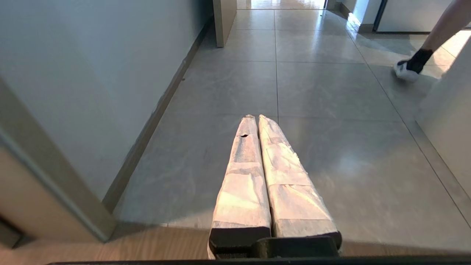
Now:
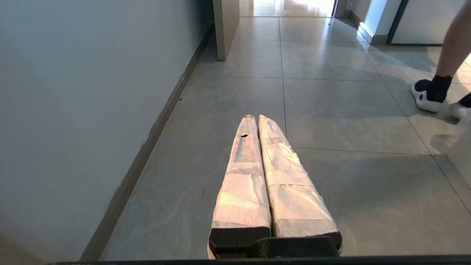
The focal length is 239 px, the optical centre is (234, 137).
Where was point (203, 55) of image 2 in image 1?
[203, 43]
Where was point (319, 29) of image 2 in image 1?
[312, 19]
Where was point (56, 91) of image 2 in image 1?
[89, 52]
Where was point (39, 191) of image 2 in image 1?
[77, 130]
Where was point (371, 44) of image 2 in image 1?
[359, 32]
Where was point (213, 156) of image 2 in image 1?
[214, 124]
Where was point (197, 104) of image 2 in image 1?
[198, 83]
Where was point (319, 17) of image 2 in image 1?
[312, 9]
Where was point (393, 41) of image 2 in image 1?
[378, 29]
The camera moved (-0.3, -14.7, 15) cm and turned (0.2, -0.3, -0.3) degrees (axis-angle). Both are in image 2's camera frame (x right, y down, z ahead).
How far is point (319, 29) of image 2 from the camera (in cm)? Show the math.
Match in image 1: (312, 19)
Lens distortion: small
With the camera's turn undone = (312, 19) rotated by (-0.2, 0.3, 0.3) degrees = (314, 20)
Disparity in y = 20 − 29 = -9 px, too small to triangulate
Depth by eye ≈ 217.0 cm
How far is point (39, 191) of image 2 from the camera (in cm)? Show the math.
Match in image 1: (77, 130)
Lens distortion: small
With the camera's turn undone = (77, 130) rotated by (-0.2, 0.3, 0.3) degrees = (79, 130)
Disparity in y = 130 − 191 = -61 px
Pixels from centre = 130 − 137 = -7 px
Depth = (focal length × move down − pixels from centre × move ahead) / disparity = (239 × (-14.7) − (-7) × 15) / (-61) = (-3513.3 − (-105)) / (-61) = -3408.3 / (-61) = 55.9 cm
